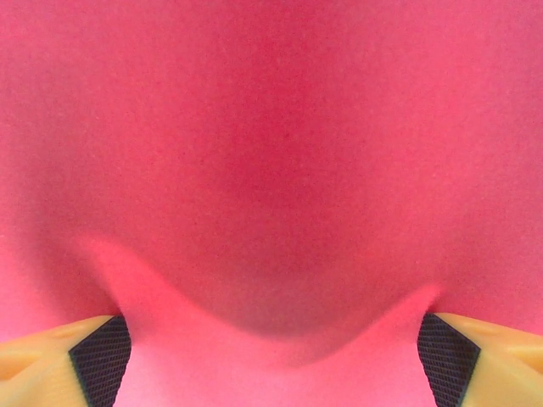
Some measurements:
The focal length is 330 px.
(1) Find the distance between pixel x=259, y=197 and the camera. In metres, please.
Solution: 0.073
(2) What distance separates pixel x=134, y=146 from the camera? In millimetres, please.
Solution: 67
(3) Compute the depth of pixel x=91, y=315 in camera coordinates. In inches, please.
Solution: 3.5
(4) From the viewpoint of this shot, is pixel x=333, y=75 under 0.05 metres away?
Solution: No.
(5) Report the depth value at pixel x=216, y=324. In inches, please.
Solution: 3.6
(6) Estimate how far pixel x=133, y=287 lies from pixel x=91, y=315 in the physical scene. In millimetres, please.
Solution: 17
